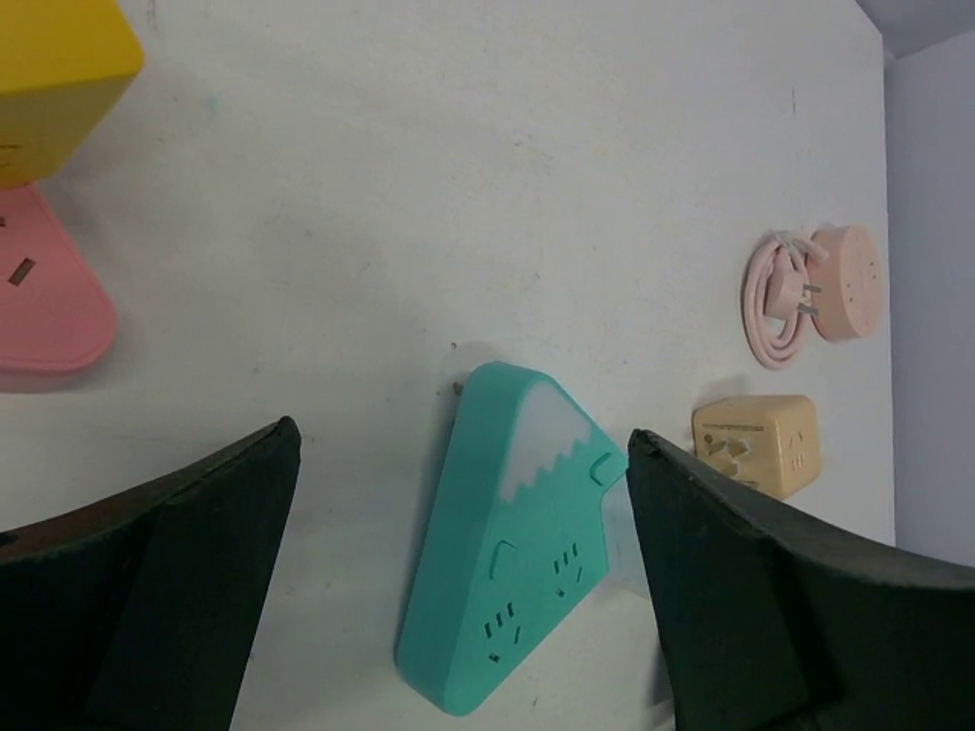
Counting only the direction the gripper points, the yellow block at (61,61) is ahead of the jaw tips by 2.4 cm.
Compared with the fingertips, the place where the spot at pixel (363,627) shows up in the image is lower.
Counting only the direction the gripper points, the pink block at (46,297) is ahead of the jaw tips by 2.4 cm.
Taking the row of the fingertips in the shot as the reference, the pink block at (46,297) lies above it.
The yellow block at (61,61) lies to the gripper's left.
